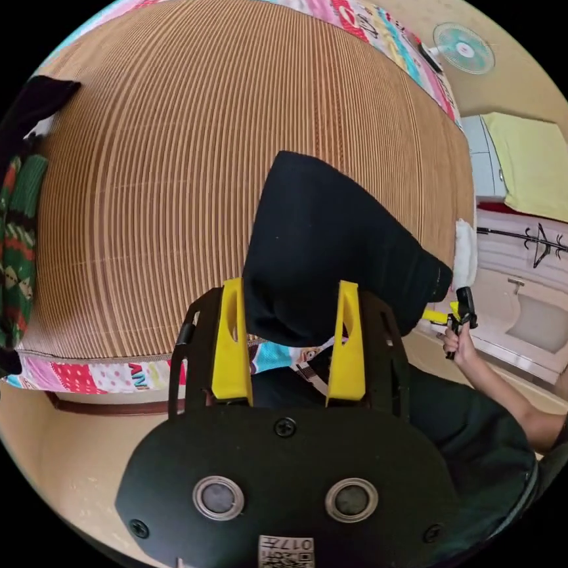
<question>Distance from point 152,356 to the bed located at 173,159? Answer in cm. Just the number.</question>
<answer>26.2</answer>
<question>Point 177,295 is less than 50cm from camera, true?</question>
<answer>yep</answer>
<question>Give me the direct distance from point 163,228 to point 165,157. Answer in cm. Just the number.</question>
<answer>9.2</answer>
